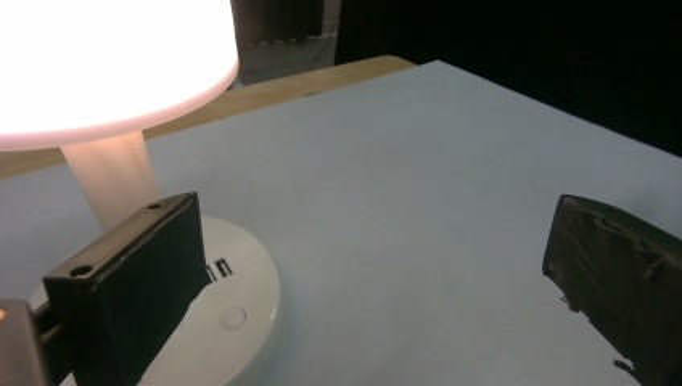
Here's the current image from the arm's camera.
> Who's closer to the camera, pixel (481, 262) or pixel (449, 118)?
Pixel (481, 262).
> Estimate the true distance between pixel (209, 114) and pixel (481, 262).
~0.306 m.
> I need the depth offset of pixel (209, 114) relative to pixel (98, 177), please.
~0.267 m.
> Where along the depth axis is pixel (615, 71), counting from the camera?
~0.670 m.
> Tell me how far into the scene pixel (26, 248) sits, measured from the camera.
~0.217 m.
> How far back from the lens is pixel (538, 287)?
~0.240 m.
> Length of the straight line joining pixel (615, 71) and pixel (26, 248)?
~0.899 m.
